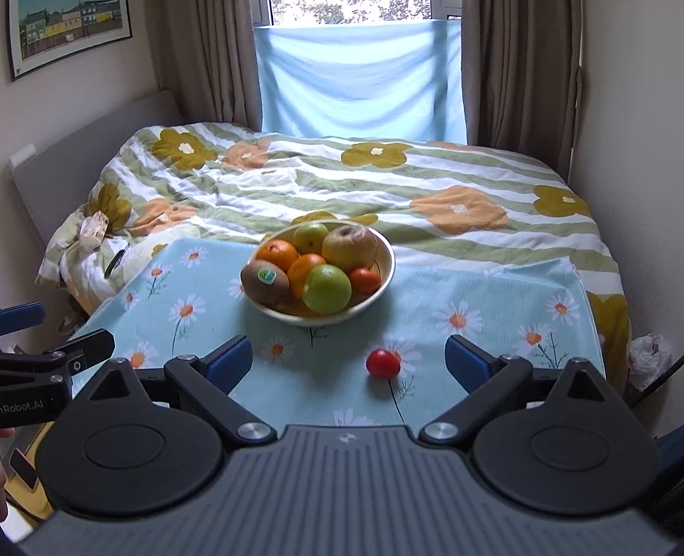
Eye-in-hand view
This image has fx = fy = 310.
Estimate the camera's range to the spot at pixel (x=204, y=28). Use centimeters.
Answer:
123.2 cm
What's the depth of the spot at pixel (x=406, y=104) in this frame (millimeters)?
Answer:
1496 mm
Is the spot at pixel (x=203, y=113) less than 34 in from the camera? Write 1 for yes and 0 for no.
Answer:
0
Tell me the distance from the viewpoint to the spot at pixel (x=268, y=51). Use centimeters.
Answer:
144.7 cm
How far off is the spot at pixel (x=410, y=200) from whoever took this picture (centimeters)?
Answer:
95.8 cm
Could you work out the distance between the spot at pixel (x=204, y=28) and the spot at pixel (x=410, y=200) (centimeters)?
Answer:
144.5 cm
